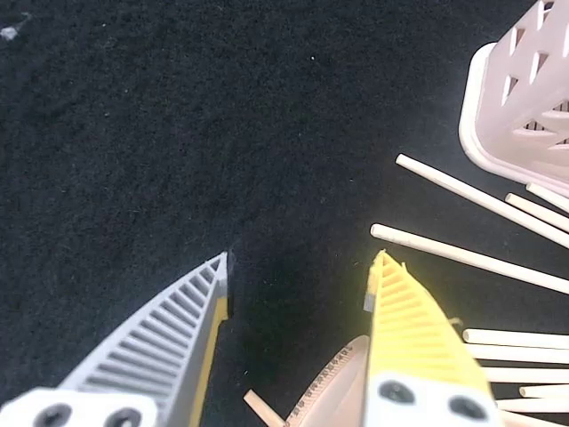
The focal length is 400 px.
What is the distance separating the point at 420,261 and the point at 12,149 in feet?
0.575

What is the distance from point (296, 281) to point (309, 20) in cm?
13.1

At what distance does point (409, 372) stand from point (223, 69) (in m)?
0.152

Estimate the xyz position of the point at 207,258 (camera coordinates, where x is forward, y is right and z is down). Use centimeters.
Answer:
(16.2, -2.7, 2.0)

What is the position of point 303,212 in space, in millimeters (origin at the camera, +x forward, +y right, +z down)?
(174, 12, 2)

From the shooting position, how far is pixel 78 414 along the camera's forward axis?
0.207 ft

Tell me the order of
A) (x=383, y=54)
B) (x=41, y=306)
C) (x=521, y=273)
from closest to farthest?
(x=41, y=306) → (x=521, y=273) → (x=383, y=54)

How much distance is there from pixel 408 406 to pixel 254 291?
0.093 m

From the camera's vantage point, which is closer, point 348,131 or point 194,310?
point 194,310

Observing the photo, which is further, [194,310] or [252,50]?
[252,50]

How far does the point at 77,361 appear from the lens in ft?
0.479

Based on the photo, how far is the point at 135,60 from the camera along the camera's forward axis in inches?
7.22

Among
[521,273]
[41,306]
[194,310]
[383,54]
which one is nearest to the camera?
[194,310]

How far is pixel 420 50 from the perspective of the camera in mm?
208

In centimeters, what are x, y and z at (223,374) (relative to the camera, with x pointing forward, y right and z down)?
(15.1, -1.9, 6.2)

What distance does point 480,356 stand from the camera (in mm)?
165

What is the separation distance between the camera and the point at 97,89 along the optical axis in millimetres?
177

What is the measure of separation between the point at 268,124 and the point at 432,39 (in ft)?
0.334

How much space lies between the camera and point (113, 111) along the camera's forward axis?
175 mm

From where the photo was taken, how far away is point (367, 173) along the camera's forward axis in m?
0.183

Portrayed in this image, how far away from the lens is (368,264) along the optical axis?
0.170 meters

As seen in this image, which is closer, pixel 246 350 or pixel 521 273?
pixel 246 350

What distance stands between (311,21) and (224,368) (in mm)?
166
